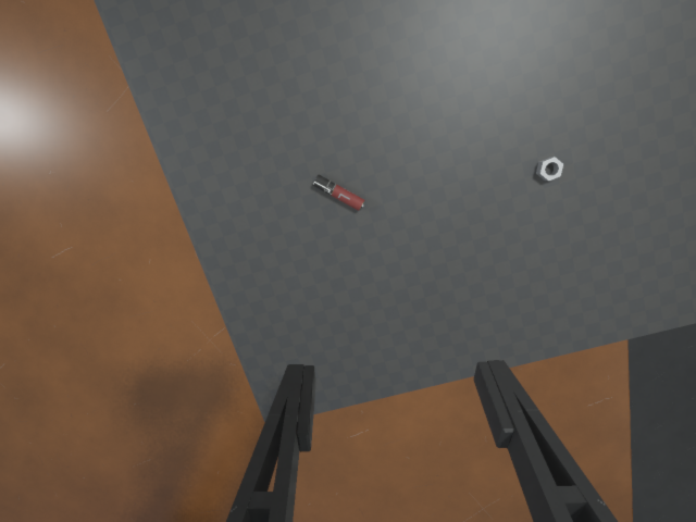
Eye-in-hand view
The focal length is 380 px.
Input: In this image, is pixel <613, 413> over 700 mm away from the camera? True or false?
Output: False.
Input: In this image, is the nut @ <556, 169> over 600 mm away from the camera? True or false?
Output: False.
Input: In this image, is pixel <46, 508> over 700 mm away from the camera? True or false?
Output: False.
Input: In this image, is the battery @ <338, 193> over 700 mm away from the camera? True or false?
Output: False.
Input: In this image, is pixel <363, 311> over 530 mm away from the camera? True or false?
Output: False.
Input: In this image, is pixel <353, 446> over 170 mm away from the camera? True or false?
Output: True.
